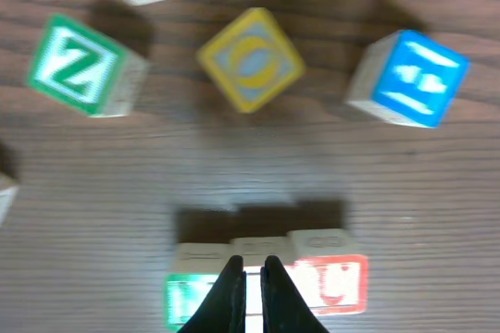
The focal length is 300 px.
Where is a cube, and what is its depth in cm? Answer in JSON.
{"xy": [87, 72], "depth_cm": 11.5}
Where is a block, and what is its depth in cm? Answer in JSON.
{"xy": [250, 59], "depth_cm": 11.6}
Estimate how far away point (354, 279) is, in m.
0.14
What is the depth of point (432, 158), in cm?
15.7
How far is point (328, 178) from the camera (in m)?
0.16
